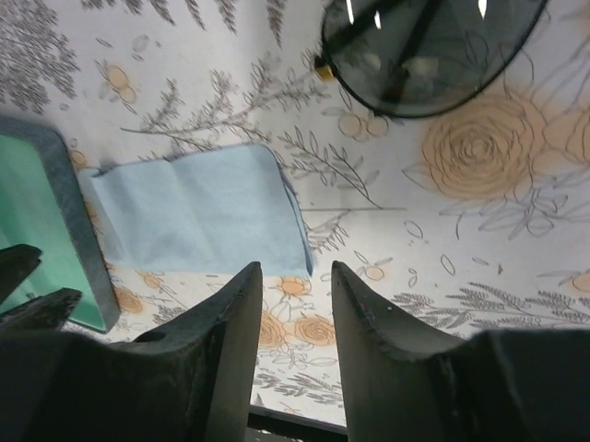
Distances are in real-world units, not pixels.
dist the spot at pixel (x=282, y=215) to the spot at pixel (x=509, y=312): 11.8 cm
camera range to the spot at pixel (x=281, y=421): 32.1 cm
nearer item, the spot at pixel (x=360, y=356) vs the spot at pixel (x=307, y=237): the spot at pixel (x=360, y=356)
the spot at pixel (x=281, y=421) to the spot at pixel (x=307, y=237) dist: 22.2 cm
